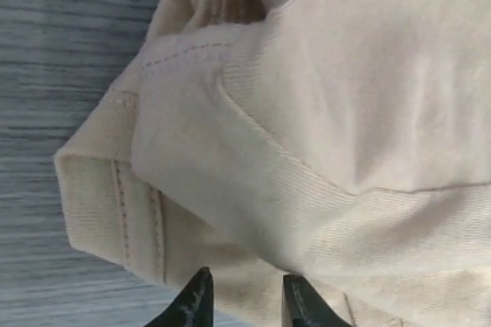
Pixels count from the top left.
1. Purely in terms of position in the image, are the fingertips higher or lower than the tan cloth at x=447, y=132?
In the image, the fingertips appear lower than the tan cloth at x=447, y=132.
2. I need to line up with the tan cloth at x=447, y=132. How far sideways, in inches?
About 2.2 inches to the right.
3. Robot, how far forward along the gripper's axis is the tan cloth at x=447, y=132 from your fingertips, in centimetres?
Roughly 3.5 centimetres ahead of the tips.
